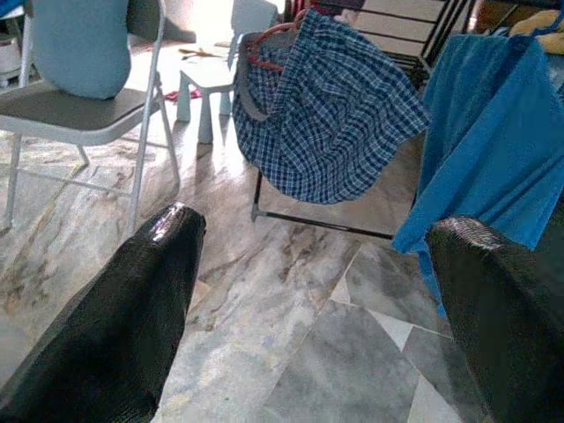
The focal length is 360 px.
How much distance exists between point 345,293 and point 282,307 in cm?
19.6

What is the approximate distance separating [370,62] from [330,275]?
697 mm

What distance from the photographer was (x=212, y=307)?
0.94 m

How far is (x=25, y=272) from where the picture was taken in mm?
949

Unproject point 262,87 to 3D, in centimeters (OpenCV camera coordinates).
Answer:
(-4.0, -23.8, 70.9)

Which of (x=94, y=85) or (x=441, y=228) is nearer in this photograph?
(x=441, y=228)

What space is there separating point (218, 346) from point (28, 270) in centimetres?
56.0

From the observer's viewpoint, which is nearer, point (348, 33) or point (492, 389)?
point (492, 389)

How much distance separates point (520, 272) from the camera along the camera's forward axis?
68 mm

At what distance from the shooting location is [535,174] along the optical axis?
60.8 centimetres

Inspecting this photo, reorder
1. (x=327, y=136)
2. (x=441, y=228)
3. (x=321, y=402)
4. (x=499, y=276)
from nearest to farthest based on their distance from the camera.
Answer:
(x=499, y=276) < (x=441, y=228) < (x=327, y=136) < (x=321, y=402)

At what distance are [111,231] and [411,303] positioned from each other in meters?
0.93

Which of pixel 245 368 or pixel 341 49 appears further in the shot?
pixel 245 368

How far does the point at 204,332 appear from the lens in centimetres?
88.8

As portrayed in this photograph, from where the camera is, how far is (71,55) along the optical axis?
94.2 cm

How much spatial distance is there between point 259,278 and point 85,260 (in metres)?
0.49

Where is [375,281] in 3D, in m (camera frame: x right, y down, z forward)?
(0.286, 0.226, 1.095)

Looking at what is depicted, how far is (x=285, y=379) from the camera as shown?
0.82m

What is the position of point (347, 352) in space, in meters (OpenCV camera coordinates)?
(0.164, 0.364, 0.900)

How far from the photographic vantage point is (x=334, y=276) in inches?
42.89

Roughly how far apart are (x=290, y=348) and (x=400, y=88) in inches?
25.81

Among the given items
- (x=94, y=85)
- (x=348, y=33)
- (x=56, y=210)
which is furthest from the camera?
(x=56, y=210)

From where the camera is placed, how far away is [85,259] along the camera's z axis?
3.300 feet
